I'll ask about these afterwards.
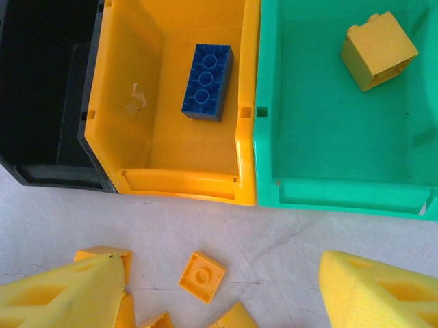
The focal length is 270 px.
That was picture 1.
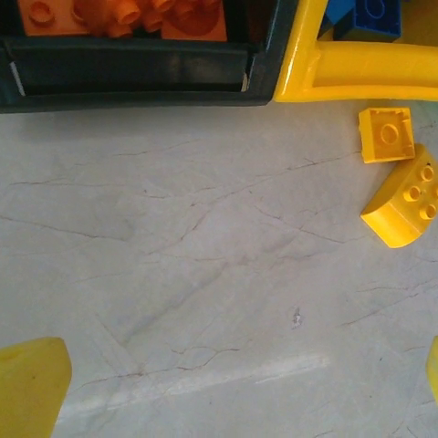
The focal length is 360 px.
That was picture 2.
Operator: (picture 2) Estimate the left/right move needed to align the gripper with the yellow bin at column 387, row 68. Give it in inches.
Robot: right by 2.8 inches
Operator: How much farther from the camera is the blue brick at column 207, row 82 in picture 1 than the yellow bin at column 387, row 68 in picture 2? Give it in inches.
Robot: 2.3 inches
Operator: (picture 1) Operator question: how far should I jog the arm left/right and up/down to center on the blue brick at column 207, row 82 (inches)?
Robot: left by 0.4 inches and up by 1.3 inches
